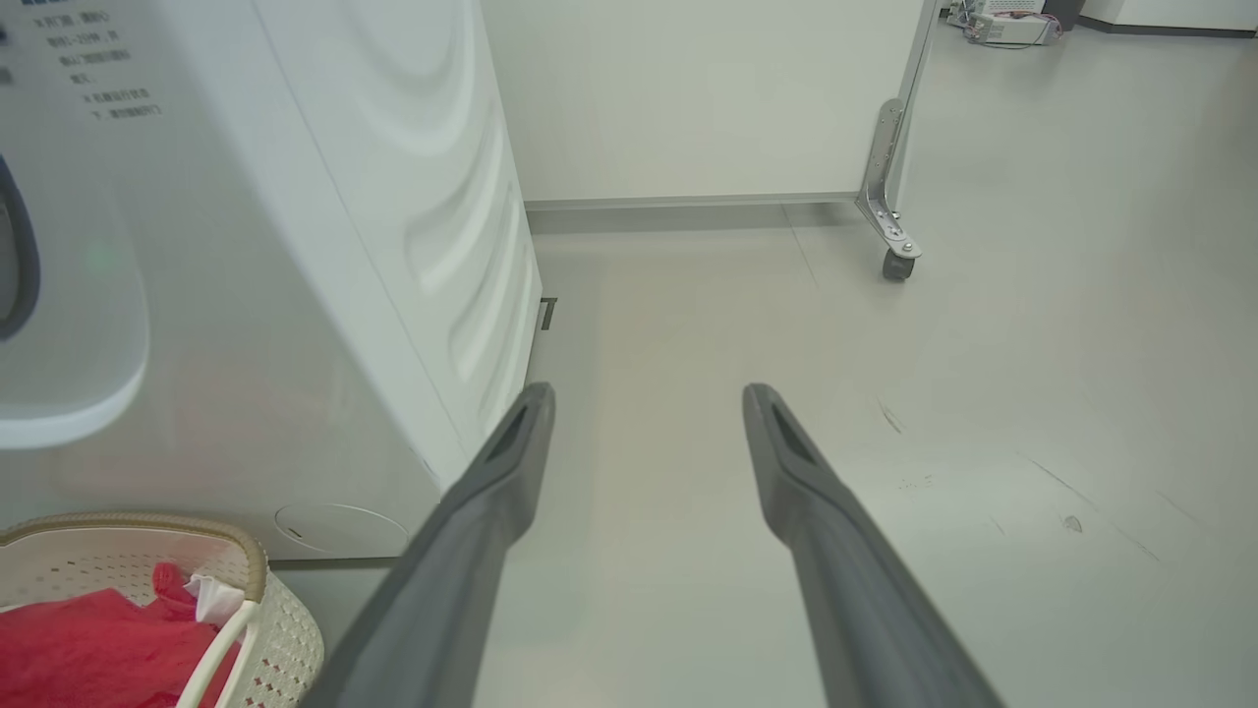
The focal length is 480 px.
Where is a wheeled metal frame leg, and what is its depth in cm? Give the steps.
Position in the image: (901, 249)
Edge pixels: (877, 125), (894, 279)
Size in the image = √((894 − 877)² + (279 − 125)²) = 155 px
Physical size ≈ 26.6 cm
Distance = focal length × physical size / size in the image = 480 × 26.6 / 155 = 82.4 cm
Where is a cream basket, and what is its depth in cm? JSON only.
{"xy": [85, 539], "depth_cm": 39.9}
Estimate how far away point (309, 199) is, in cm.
24.4
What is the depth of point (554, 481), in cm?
58.0
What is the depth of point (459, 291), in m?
0.448
